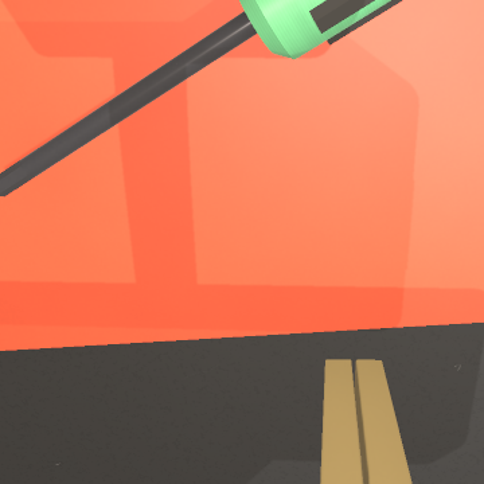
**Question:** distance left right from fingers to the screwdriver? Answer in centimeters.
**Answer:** left: 1.7 cm

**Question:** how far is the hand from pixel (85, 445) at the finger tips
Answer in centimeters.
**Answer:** 10.1 cm

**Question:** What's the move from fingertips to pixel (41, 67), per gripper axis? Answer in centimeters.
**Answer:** left: 7.1 cm, then up: 6.4 cm, then forward: 2.8 cm

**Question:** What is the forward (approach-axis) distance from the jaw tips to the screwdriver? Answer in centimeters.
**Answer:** 0.7 cm

